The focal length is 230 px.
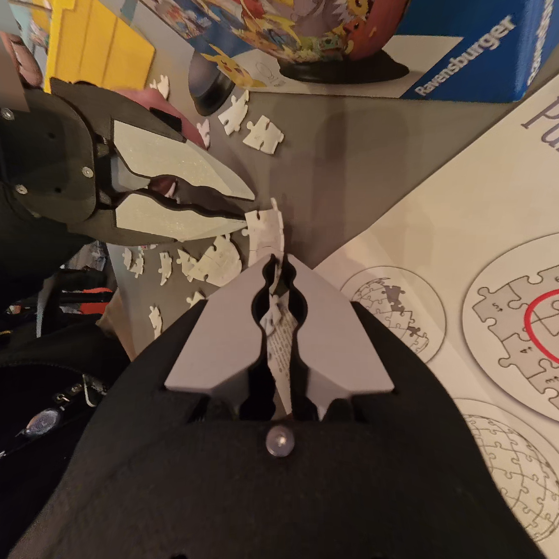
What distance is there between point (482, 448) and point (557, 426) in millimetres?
24

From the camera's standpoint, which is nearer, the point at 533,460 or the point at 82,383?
the point at 533,460

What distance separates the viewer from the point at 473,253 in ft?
0.311

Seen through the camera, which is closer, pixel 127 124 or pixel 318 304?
pixel 318 304

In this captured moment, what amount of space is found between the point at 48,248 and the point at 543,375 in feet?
1.283

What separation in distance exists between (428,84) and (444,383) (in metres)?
0.126

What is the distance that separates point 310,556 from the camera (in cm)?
3.6

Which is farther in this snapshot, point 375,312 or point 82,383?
point 82,383

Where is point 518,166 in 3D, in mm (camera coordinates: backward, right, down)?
(-87, 89, -42)

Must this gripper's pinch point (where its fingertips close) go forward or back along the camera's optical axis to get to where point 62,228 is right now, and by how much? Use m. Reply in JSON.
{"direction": "forward", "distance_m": 0.094}

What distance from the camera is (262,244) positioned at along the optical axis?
0.171 meters

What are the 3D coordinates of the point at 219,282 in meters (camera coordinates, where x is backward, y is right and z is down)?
(-0.206, -0.053, 0.003)

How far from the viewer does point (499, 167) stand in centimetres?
9.1

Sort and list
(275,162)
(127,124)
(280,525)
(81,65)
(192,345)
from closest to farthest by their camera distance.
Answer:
(280,525) → (192,345) → (127,124) → (275,162) → (81,65)

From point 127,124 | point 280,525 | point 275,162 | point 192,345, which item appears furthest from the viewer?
point 275,162

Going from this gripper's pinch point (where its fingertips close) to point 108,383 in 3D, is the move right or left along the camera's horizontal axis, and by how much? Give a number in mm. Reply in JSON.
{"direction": "left", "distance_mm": 226}

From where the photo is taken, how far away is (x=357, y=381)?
66mm

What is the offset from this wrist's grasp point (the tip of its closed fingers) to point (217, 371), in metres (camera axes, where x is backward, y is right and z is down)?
(0.085, -0.019, 0.041)

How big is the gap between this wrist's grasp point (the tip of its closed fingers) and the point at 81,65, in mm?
427

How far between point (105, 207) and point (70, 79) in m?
0.326

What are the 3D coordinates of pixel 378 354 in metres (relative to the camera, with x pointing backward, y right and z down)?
(-0.074, 0.031, 0.023)

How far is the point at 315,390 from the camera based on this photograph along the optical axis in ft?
0.231

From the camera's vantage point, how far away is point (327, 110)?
0.147 metres

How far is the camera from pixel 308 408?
0.141 metres

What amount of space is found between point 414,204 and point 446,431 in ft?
0.305

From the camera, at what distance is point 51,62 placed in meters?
0.436

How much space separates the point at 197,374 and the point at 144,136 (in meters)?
0.150
